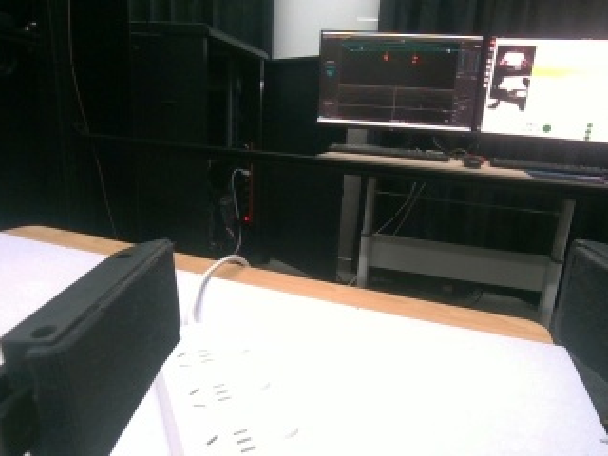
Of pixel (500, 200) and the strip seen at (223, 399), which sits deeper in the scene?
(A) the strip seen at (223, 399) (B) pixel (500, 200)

(B)

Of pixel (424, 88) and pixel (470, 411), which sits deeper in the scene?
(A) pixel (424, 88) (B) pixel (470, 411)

(A)

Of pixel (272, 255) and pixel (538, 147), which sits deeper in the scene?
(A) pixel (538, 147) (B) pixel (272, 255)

(B)

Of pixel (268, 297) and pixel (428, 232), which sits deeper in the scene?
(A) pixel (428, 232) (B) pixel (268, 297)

(A)

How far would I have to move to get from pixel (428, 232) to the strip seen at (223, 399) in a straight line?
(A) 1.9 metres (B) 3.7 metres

(A)

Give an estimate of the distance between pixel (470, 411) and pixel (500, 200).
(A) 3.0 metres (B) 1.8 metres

(B)

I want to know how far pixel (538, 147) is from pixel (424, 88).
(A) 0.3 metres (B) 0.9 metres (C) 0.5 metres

(C)

